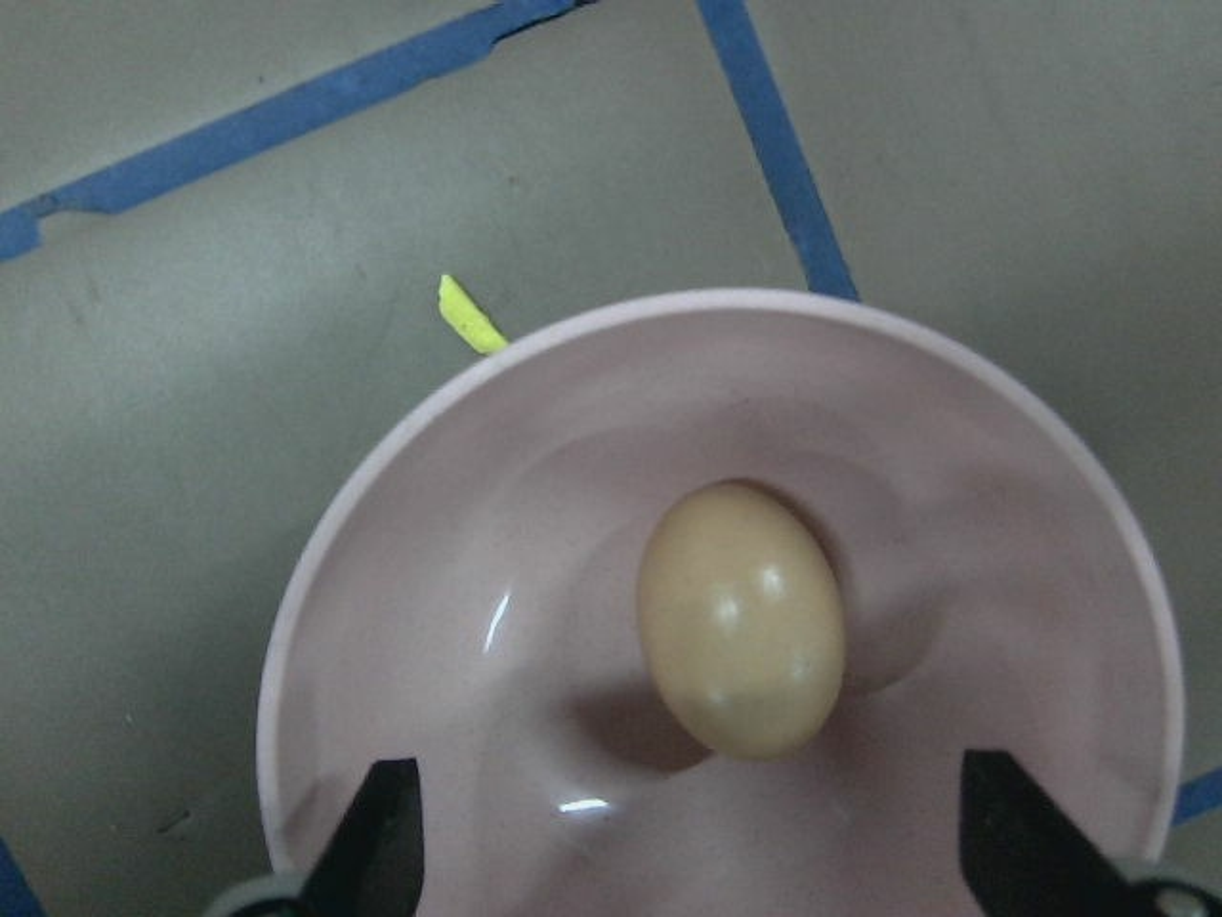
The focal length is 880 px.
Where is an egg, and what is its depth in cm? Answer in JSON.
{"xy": [739, 616], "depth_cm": 17.5}
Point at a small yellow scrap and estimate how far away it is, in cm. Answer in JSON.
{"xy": [464, 316], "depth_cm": 19.6}
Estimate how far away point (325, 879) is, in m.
0.111
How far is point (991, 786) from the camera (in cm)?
13.4
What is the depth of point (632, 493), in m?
0.193
